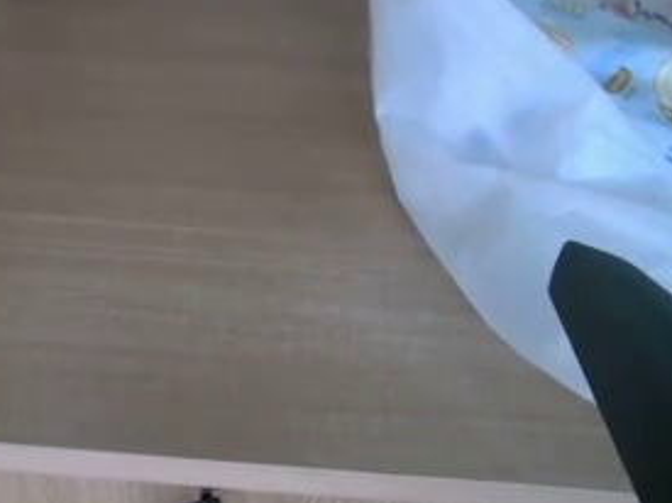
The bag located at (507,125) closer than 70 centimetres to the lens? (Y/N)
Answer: Y.
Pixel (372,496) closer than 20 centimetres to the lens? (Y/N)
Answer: N.
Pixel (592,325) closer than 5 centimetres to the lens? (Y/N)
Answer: N.
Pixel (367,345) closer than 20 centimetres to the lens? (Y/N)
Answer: N.
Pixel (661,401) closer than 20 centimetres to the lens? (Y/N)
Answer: Y.
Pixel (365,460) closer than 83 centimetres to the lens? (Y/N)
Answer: Y.
